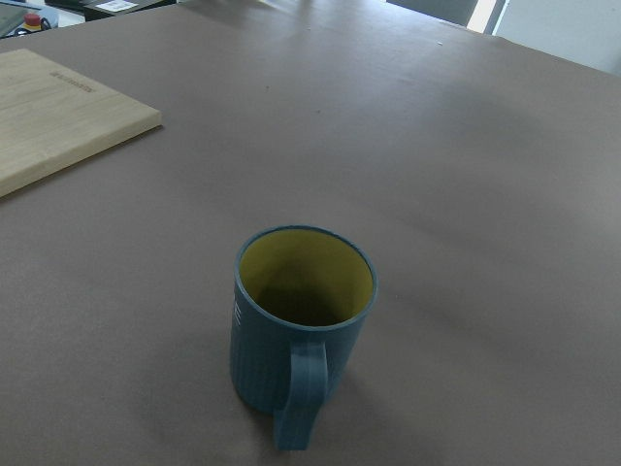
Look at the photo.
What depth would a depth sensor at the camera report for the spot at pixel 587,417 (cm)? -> Around 26.7 cm.
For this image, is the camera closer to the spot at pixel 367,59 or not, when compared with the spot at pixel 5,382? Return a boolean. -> False
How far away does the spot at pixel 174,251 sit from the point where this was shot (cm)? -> 33.8 cm or so.
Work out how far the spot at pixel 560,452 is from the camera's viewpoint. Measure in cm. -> 24.8 cm.
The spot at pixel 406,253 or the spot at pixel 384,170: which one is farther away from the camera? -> Farther: the spot at pixel 384,170
